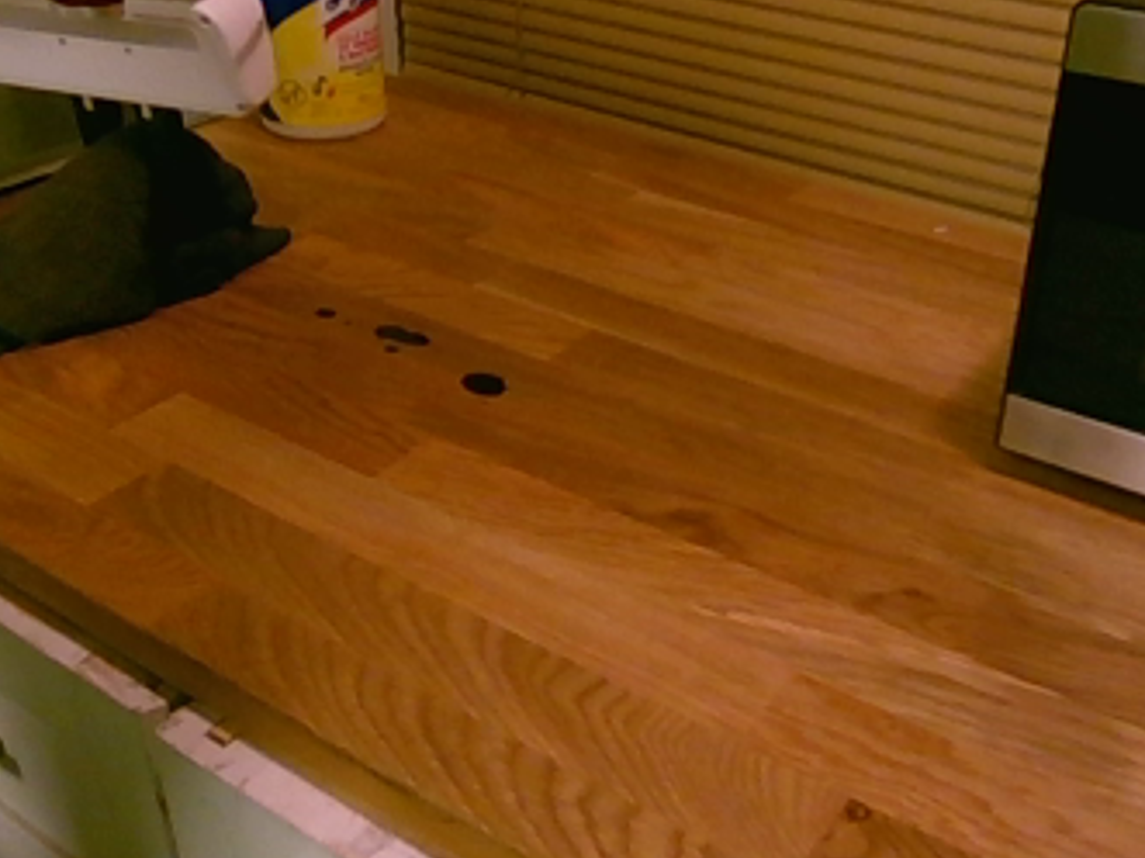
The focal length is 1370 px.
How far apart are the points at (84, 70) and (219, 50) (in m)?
0.100
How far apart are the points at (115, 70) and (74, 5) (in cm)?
4.6
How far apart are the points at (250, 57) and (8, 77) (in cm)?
17.1
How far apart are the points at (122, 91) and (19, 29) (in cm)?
7.1
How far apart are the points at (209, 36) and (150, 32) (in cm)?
4.2
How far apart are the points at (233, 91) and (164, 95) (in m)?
0.048
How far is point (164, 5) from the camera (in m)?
0.760
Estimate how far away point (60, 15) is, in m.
0.801
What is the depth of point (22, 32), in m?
0.814
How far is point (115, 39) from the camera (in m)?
0.796
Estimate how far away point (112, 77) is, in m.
0.811
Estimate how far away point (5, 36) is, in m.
0.819
